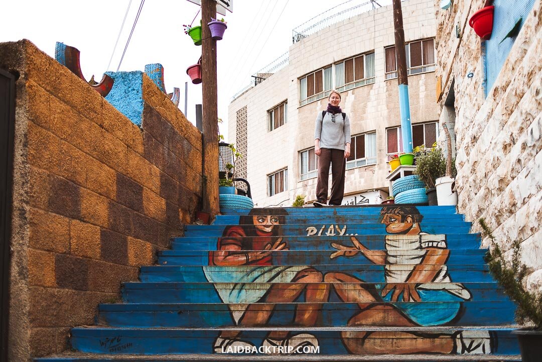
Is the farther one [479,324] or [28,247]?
[479,324]

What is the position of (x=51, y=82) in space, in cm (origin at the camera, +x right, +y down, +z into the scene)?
(-155, -70, 420)

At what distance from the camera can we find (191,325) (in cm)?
459

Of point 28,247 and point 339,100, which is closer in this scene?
point 28,247

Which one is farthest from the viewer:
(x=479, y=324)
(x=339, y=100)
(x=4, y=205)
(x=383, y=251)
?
(x=339, y=100)

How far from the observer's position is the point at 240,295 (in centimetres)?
509

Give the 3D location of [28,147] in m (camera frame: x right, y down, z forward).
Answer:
(-1.56, -0.22, 3.83)

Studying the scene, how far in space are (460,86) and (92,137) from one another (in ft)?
14.8

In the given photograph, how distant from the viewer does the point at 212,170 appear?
7.86 meters

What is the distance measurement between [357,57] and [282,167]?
530 centimetres

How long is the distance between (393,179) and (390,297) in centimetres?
558

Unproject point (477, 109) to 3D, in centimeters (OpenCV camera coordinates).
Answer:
(218, -76, 627)

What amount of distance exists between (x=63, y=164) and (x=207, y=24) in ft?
13.9

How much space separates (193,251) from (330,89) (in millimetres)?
16474

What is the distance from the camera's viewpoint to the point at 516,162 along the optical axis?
4.75 m

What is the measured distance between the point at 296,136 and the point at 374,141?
3632 mm

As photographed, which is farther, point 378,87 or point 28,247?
point 378,87

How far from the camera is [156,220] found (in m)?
6.14

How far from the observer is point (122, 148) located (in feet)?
17.7

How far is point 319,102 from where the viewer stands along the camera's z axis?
2200 centimetres

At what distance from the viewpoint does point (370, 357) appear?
3.81 metres

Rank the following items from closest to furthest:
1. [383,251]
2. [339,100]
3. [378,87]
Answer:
[383,251]
[339,100]
[378,87]

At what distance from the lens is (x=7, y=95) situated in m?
3.79
